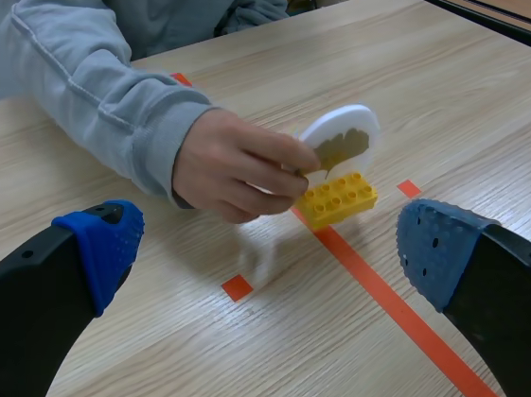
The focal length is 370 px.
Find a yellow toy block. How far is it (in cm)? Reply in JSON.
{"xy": [347, 196], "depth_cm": 32.7}
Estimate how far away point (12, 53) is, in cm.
39.6
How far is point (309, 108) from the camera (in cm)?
48.3
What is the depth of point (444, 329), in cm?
29.5
